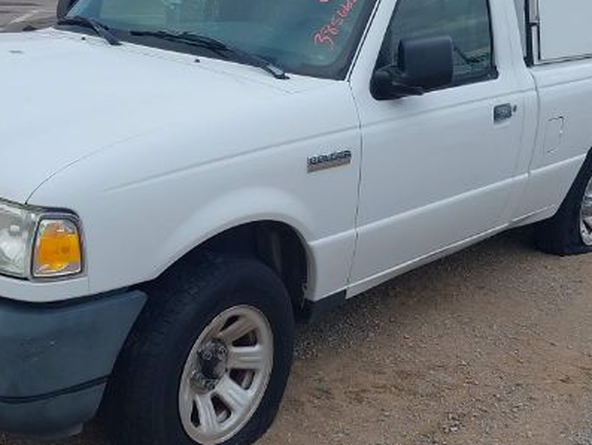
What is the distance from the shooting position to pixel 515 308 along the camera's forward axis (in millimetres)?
5256

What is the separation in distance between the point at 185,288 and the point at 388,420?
1.23 metres

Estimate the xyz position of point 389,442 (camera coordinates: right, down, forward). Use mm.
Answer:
(351, 830, 3839)

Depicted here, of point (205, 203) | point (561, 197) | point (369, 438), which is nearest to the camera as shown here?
point (205, 203)

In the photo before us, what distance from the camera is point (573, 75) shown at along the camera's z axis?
5.27 meters

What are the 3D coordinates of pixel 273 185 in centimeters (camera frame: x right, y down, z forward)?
(-8, -13, 340)

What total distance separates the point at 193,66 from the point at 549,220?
2.96 m

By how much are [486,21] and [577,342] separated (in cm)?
160

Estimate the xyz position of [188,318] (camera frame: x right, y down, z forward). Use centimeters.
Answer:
(-34, 30, 315)

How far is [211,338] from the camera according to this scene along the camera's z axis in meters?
3.39

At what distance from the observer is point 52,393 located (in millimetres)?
2880

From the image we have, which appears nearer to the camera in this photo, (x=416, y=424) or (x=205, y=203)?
(x=205, y=203)

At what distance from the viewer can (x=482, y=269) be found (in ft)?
19.0

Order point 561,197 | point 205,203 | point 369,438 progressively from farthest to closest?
point 561,197
point 369,438
point 205,203

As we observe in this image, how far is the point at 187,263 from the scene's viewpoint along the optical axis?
3271 mm

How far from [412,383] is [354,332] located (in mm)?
525

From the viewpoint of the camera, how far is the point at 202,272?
325 cm

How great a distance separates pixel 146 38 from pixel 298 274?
1.19m

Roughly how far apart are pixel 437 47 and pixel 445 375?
1515mm

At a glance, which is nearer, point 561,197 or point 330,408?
point 330,408

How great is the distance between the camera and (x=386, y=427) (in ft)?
13.0

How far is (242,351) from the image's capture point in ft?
11.6

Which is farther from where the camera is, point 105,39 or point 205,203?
point 105,39
